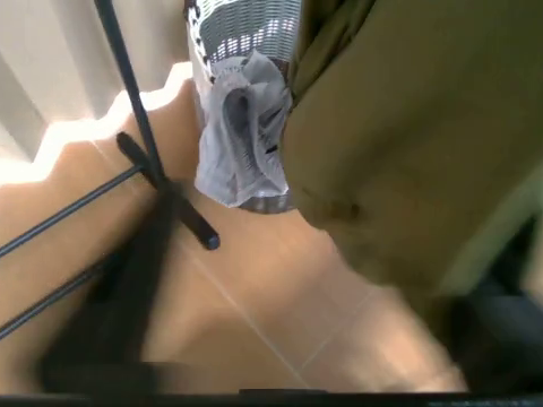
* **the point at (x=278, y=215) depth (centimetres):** 85.3
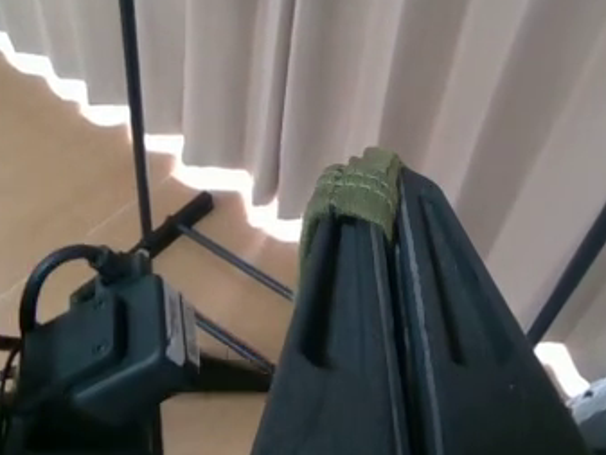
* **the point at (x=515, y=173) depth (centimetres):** 92.6
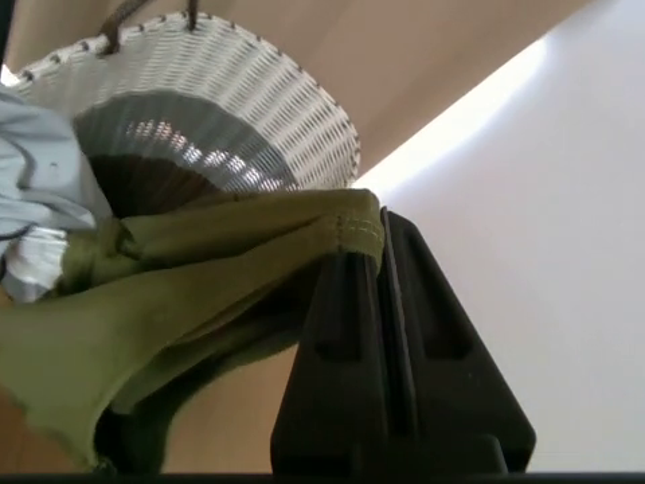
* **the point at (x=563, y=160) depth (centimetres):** 71.6
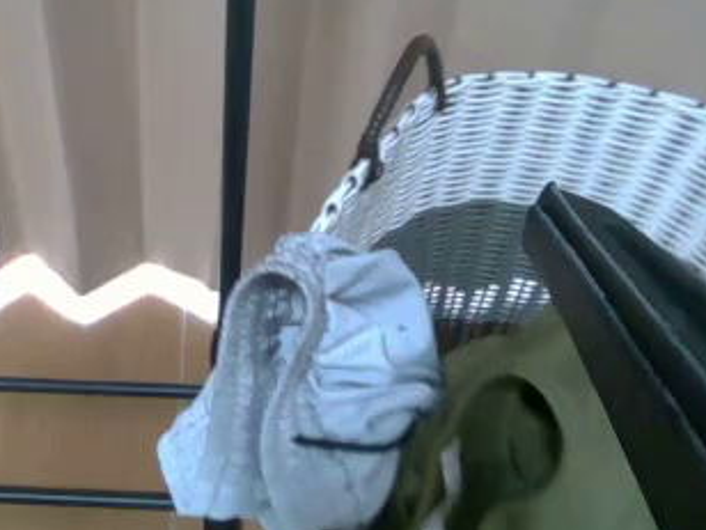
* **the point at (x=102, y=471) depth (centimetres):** 78.4
